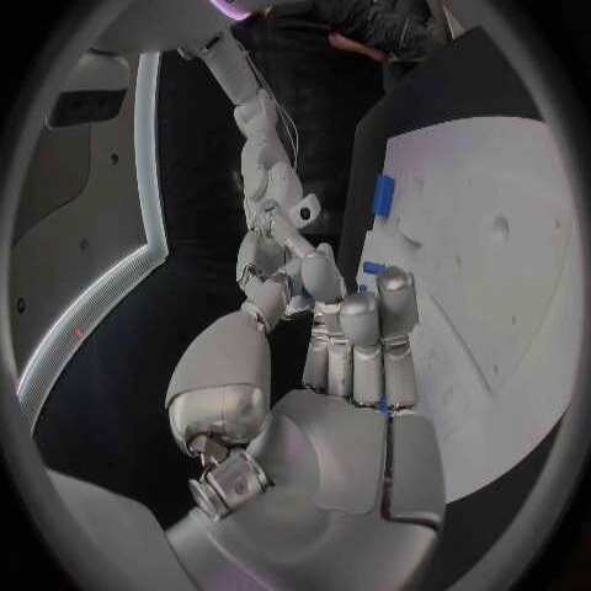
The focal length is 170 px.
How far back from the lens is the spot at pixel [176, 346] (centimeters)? It's about 79.6 centimeters away.
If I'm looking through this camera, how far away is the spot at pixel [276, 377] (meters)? Somewhere near 0.752 meters.
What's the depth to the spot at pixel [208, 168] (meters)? I'd estimate 1.071 meters.
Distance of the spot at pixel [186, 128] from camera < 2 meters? Yep
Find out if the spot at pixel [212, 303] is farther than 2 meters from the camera Nope
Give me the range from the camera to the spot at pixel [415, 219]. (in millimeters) It's about 159 millimeters away.
